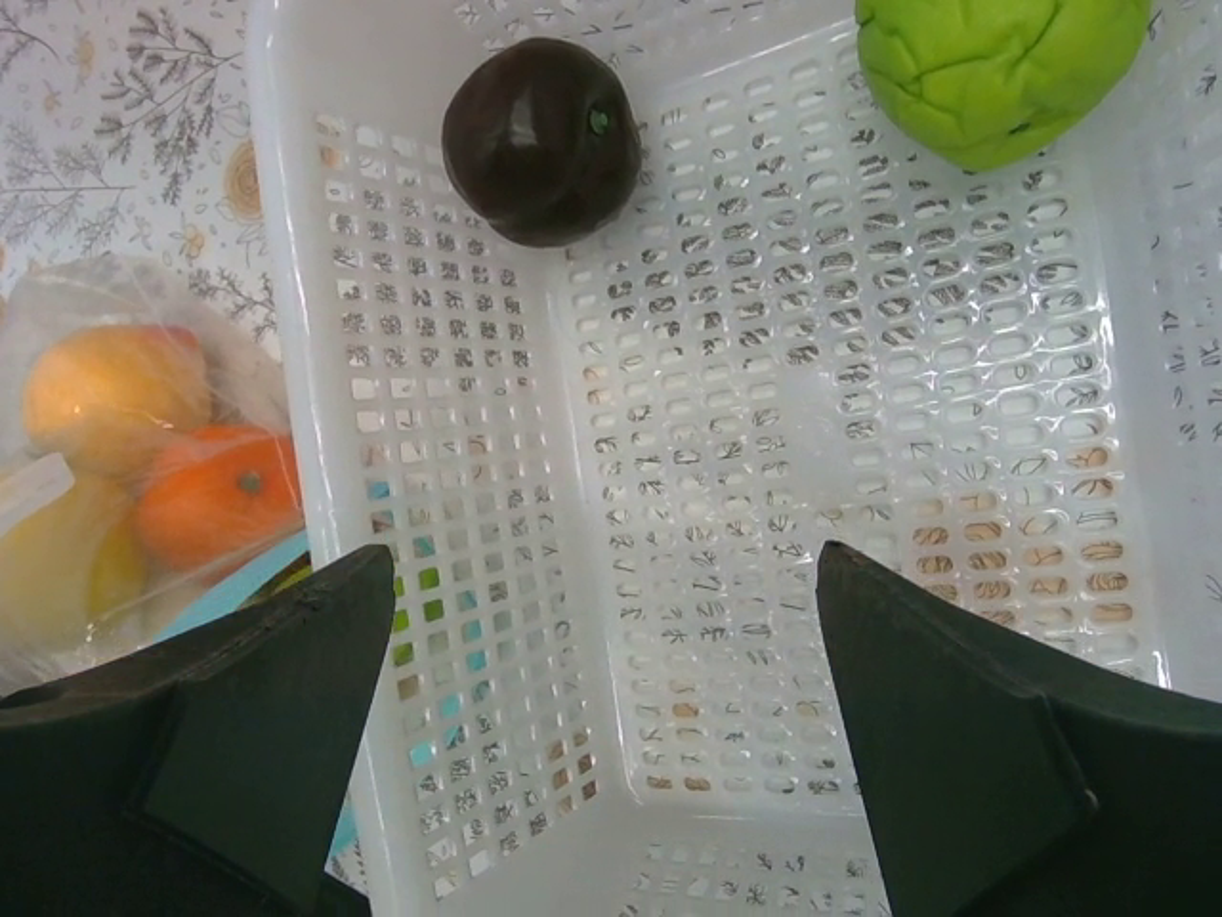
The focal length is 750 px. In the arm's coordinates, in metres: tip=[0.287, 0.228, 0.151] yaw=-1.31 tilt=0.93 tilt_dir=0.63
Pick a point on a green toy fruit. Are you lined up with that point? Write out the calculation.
Green toy fruit: at (982, 81)
Where the gripper would land if lowered straight down: (767, 511)
Offset right in the image ≈ 0.067 m
Offset up in the image ≈ 0.111 m
Image right, in the arm's axes = (cos(yaw), sin(yaw)) = (cos(-1.31), sin(-1.31)) = (0.258, -0.966)
Image up, in the arm's axes = (-sin(yaw), cos(yaw)) = (0.966, 0.258)
Move = offset right × image right + offset up × image up = 0.067 × (0.258, -0.966) + 0.111 × (0.966, 0.258) = (0.125, -0.036) m
New position = tip + move = (0.287, 0.228) + (0.125, -0.036) = (0.412, 0.192) m
Length of the move = √(0.125² + (-0.036)²) = 0.130 m
Lined up (within 0.02 m)? 0.130 ≥ 0.02, so no
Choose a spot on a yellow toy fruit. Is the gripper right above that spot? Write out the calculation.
Yellow toy fruit: at (111, 390)
Where the gripper would land if lowered straight down: (767, 511)
Offset right in the image ≈ -0.277 m
Offset up in the image ≈ 0.046 m
Image right, in the arm's axes = (cos(yaw), sin(yaw)) = (cos(-1.31), sin(-1.31)) = (0.258, -0.966)
Image up, in the arm's axes = (-sin(yaw), cos(yaw)) = (0.966, 0.258)
Move = offset right × image right + offset up × image up = -0.277 × (0.258, -0.966) + 0.046 × (0.966, 0.258) = (-0.027, 0.279) m
New position = tip + move = (0.287, 0.228) + (-0.027, 0.279) = (0.260, 0.507) m
Length of the move = √((-0.027)² + 0.279²) = 0.280 m
Lined up (within 0.02 m)? 0.280 ≥ 0.02, so no
